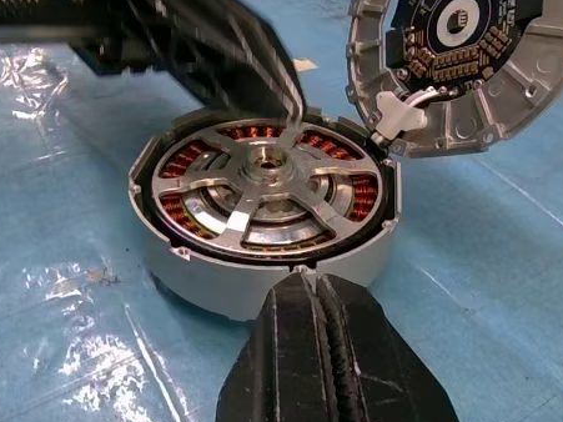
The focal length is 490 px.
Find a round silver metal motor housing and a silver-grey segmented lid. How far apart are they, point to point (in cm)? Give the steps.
Round silver metal motor housing: at (249, 202), depth ≈ 15.9 cm
Silver-grey segmented lid: at (487, 115), depth ≈ 14.5 cm
Difference in the image plane ≈ 7.5 cm
Depth difference = 15.9 - 14.5 = 1.4 cm
Straight-line distance = √(difference in the image plane² + depth difference²) = √(7.5² + 1.4²) = 7.6 cm
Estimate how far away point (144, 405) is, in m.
0.144
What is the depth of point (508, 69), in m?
0.140
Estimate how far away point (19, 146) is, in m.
0.230
